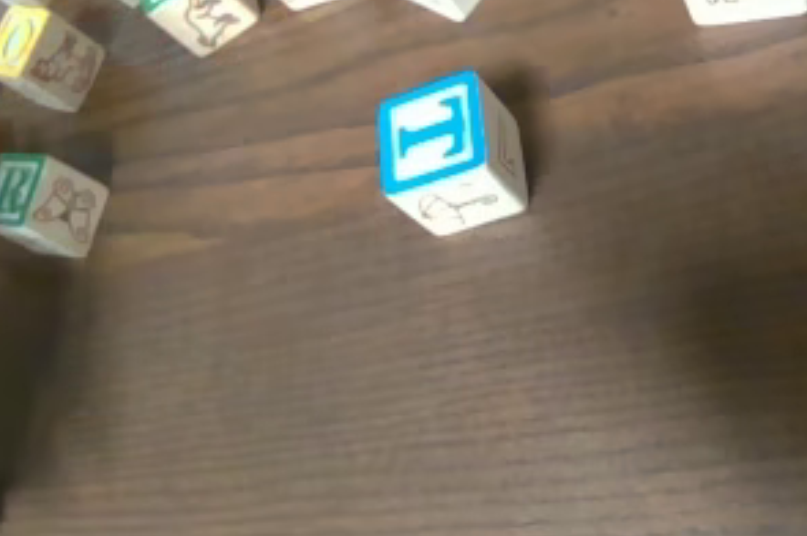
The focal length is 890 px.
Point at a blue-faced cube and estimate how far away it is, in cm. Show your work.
Location: (447, 127)
Opposite edges: (428, 86), (472, 227)
Size in the image = √((472 - 428)² + (227 - 86)²) = 148 px
Actual size ≈ 4.0 cm
Depth = focal length · actual size / size in the image = 890 · 4.0 / 148 = 24.1 cm
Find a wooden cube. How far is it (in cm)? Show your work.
Location: (45, 203)
Opposite edges: (28, 248), (59, 166)
Size in the image = √((59 - 28)² + (248 - 166)²) = 88 px
Actual size ≈ 3.2 cm
Depth = focal length · actual size / size in the image = 890 · 3.2 / 88 = 32.4 cm
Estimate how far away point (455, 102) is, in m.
0.233
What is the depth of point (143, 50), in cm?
35.5
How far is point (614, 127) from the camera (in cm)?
24.3
